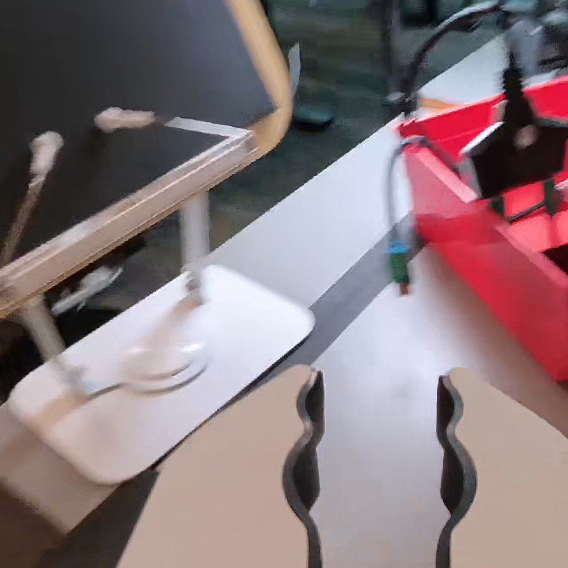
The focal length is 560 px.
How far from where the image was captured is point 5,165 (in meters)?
0.36

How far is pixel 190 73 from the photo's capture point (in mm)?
430

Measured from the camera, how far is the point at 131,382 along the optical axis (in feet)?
1.60

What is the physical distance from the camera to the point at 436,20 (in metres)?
3.39

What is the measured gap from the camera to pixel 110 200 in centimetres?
38.7

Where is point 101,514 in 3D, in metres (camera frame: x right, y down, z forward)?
(-0.027, 0.036, 0.085)

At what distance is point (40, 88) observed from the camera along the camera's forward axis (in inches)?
14.72

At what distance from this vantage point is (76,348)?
1.780ft

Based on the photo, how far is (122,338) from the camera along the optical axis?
540mm

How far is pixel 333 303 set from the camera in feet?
1.77
